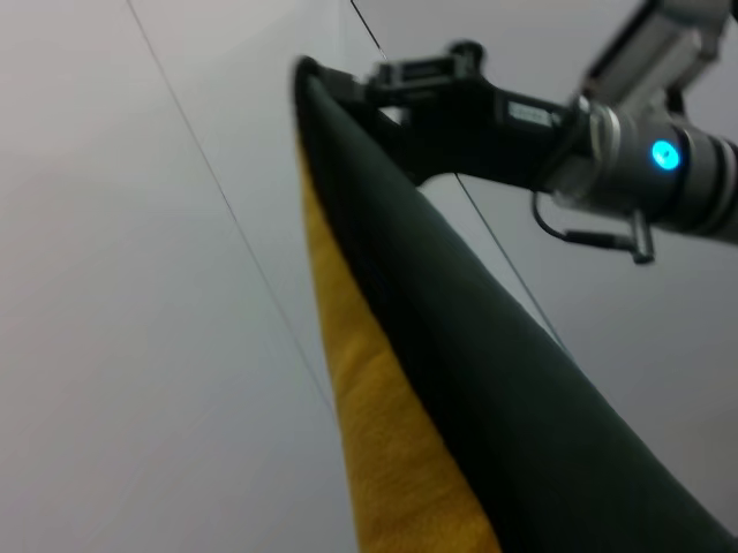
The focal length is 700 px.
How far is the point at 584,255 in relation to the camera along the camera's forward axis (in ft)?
2.997

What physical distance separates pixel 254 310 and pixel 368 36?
57.7 centimetres

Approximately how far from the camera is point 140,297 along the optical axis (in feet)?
2.120

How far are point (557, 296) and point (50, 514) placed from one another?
2.184ft

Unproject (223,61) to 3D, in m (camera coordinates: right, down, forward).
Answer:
(-0.174, -0.276, 0.888)

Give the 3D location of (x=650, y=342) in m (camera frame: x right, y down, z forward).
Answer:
(0.355, 0.076, 0.869)

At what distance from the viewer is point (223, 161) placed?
79.3cm

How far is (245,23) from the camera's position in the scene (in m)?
0.954

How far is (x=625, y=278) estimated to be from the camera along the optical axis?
88.1cm

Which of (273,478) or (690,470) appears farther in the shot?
(690,470)

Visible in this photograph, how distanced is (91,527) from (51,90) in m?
0.442

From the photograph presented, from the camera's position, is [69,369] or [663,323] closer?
[69,369]

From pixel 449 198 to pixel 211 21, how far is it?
1.284 feet

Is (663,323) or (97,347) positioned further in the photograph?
(663,323)

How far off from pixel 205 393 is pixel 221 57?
1.528 feet

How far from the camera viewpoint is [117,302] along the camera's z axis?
2.071ft

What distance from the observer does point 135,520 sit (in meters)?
0.541

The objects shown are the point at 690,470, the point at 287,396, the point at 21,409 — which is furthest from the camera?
the point at 690,470

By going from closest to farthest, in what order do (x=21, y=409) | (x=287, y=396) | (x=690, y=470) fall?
(x=21, y=409), (x=287, y=396), (x=690, y=470)

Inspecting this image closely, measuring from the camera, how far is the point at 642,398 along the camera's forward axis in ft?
2.895

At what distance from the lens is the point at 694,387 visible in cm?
84.1

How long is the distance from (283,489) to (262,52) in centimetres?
58.7

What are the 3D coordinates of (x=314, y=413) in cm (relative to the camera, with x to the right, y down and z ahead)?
(-4.6, 12.8, 67.7)
